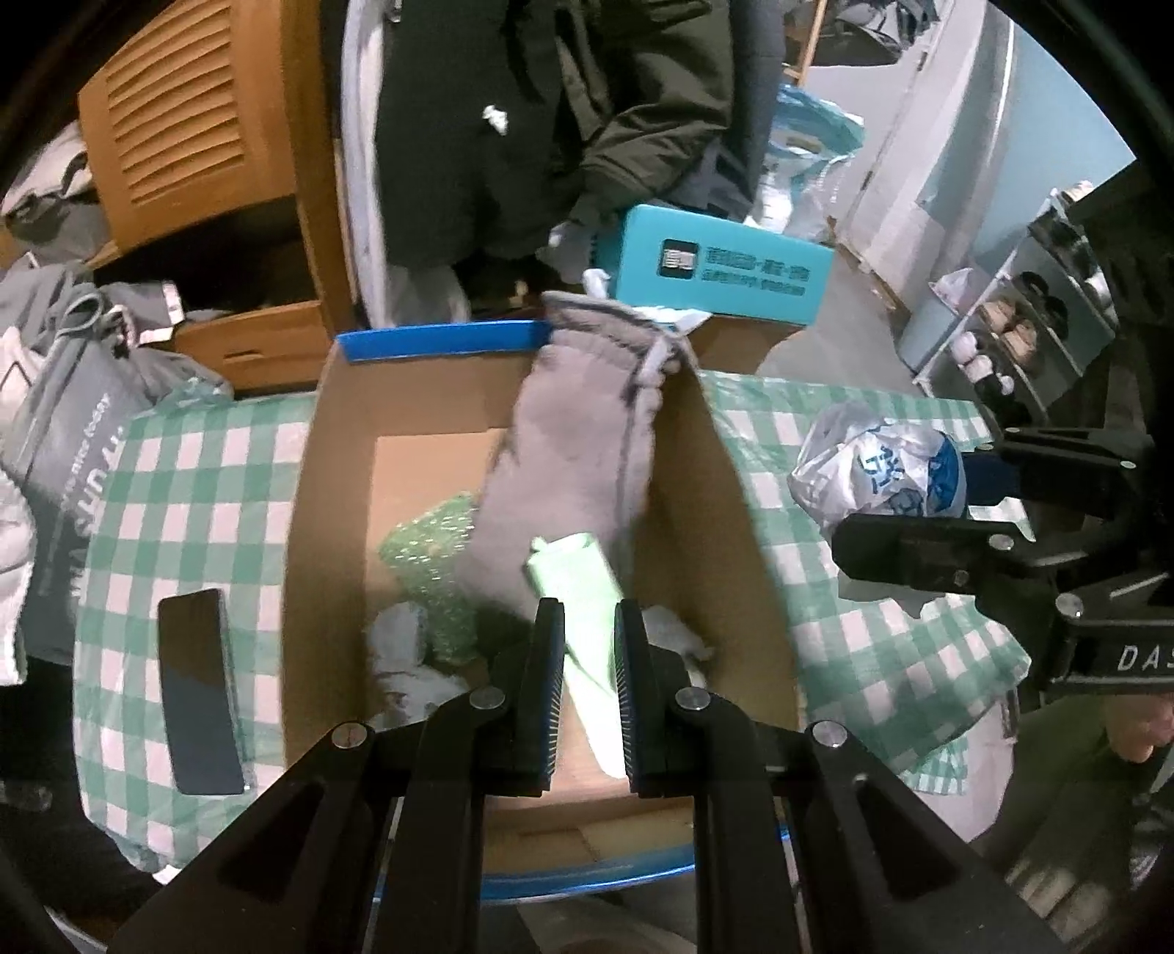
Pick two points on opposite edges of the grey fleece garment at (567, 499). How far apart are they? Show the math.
Actual size ≈ 18.3 cm
Edges: (529, 620), (630, 307)
Apparent size = √((630 - 529)² + (620 - 307)²) = 329 px
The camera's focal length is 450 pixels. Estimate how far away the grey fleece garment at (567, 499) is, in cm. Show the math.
Distance = focal length · actual size / apparent size = 450 · 18.3 / 329 = 25.0 cm
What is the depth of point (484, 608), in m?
0.250
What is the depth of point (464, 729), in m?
0.069
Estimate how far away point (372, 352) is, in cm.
26.1
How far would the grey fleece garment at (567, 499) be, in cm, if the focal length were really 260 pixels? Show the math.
Distance = focal length · actual size / apparent size = 260 · 18.3 / 329 = 14.5 cm
